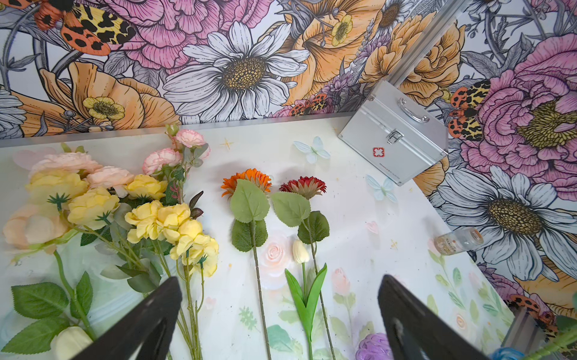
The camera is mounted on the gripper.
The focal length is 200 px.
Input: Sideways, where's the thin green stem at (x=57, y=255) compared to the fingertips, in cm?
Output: 31 cm to the left
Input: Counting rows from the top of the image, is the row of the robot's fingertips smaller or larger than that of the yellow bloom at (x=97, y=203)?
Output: larger
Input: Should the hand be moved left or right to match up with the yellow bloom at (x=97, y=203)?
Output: left
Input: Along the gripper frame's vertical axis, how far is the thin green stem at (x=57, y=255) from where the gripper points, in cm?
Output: 13 cm down
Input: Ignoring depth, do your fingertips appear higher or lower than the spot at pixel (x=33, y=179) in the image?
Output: lower
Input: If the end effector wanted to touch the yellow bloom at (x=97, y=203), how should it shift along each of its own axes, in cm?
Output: 26 cm to the left, 7 cm down, 17 cm forward
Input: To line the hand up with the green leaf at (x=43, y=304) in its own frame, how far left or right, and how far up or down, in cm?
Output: 30 cm to the left, 16 cm down
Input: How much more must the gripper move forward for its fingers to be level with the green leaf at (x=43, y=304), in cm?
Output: 10 cm
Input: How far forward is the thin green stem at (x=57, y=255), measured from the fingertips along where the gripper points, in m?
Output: 0.14 m
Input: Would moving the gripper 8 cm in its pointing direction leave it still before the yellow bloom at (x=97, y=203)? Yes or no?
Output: yes
